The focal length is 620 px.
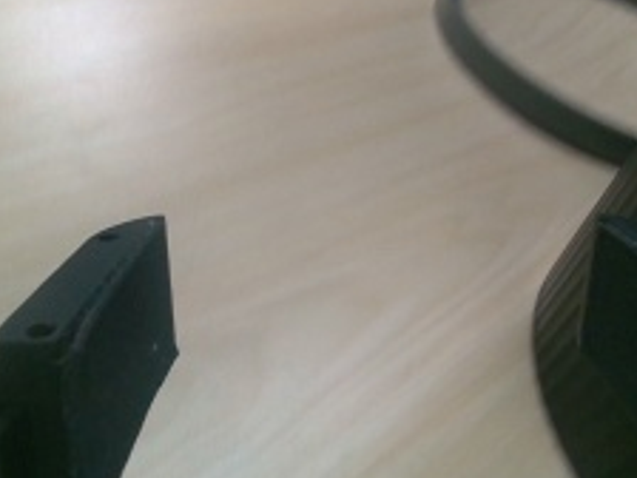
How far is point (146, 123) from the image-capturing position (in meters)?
0.292

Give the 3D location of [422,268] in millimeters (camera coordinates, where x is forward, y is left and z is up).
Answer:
(275, -46, -13)

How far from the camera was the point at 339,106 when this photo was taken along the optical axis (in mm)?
334

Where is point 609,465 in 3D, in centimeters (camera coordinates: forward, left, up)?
(21.3, -10.0, -7.7)

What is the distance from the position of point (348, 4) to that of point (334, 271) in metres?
0.225

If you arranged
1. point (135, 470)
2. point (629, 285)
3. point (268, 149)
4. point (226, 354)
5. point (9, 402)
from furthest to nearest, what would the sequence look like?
point (268, 149) > point (226, 354) > point (135, 470) > point (629, 285) > point (9, 402)

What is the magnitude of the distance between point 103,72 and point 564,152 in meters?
0.258

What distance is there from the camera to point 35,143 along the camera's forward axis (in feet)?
0.882

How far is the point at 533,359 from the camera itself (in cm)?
25.8

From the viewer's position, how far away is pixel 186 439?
0.205m

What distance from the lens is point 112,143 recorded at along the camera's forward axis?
27.9cm

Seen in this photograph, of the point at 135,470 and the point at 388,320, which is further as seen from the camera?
the point at 388,320

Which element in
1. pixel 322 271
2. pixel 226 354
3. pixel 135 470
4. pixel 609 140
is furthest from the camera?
pixel 609 140

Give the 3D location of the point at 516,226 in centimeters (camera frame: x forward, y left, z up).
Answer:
(30.6, -9.8, 0.7)

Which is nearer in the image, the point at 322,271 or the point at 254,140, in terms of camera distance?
the point at 322,271

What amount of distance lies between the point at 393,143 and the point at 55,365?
0.911 ft

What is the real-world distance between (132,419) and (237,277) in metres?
0.168

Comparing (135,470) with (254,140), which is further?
(254,140)

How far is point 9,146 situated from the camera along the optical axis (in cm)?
26.5

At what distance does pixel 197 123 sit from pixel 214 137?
0.012 metres

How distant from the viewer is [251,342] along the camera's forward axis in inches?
9.14

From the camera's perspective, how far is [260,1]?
385 millimetres
